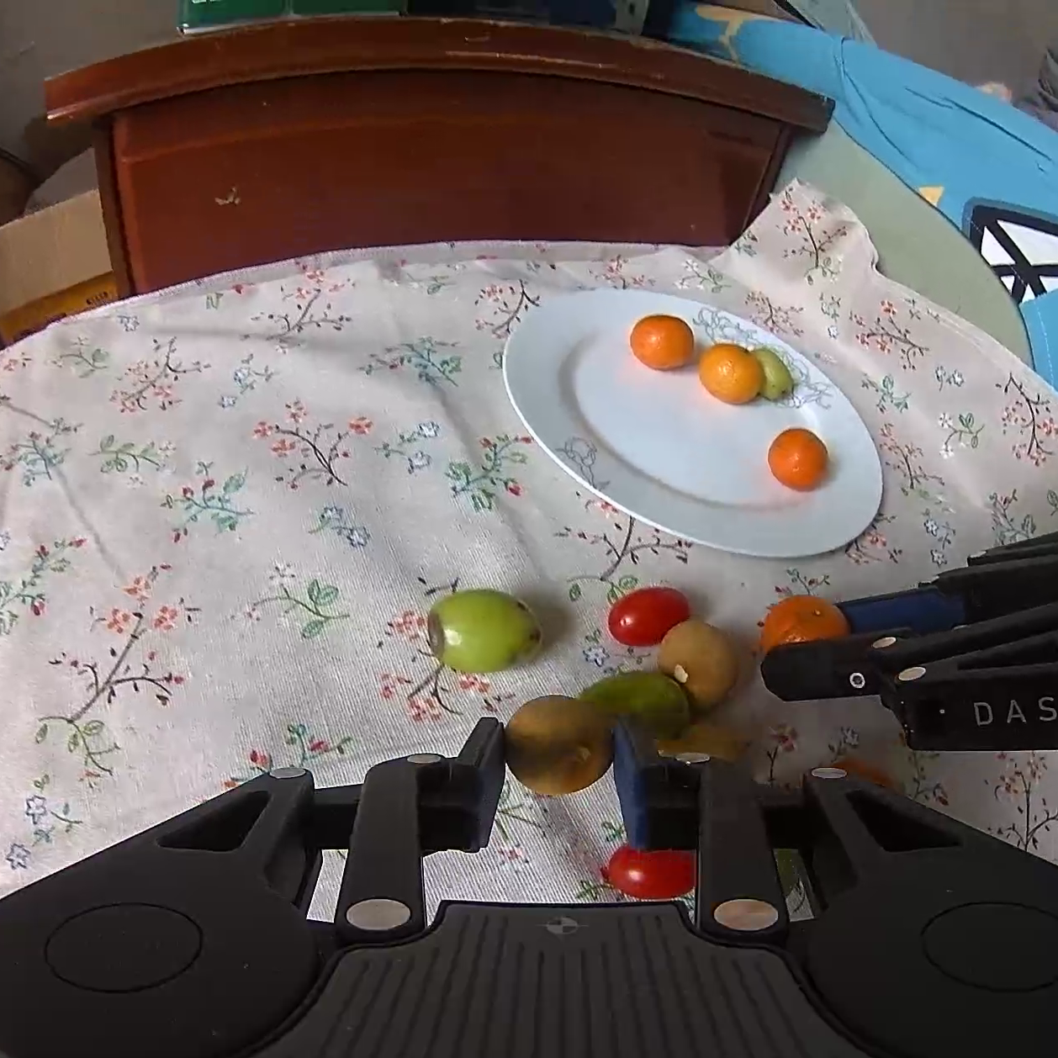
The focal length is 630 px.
width of the green fruit located at (476, 628), in cm?
Answer:
3.6 cm
Checking: how far is the floral cloth from my camera right now, in cm?
Answer:
21.8 cm
